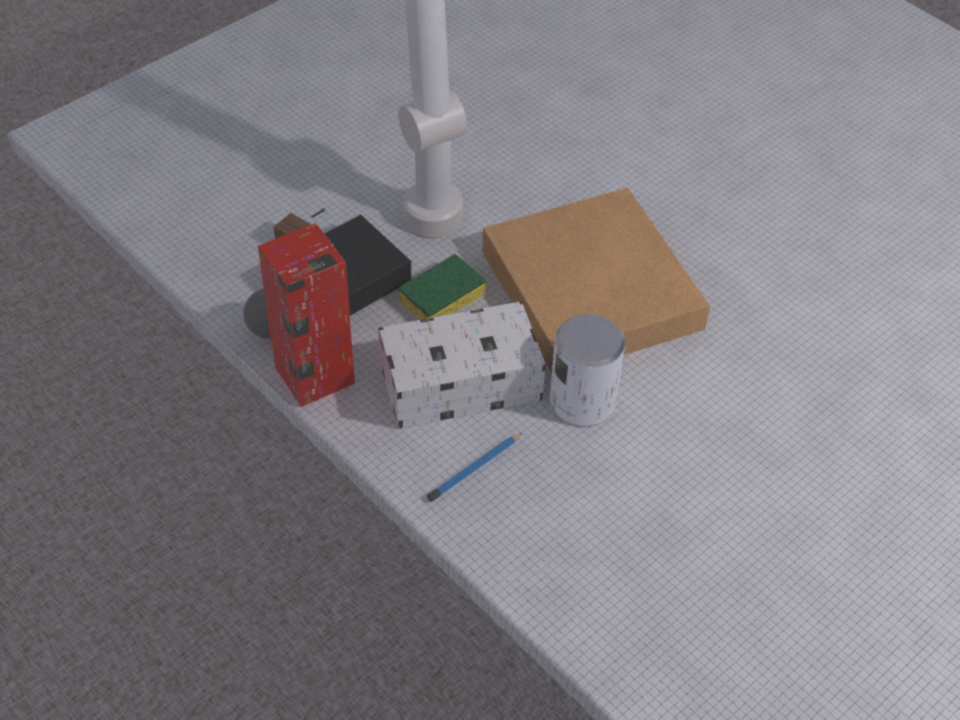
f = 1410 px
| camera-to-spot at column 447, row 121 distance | 5.3 feet |
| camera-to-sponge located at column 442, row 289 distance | 5.4 feet |
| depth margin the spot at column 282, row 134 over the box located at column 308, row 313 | 1.3 feet |
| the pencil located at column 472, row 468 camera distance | 4.9 feet |
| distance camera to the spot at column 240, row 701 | 7.1 feet |
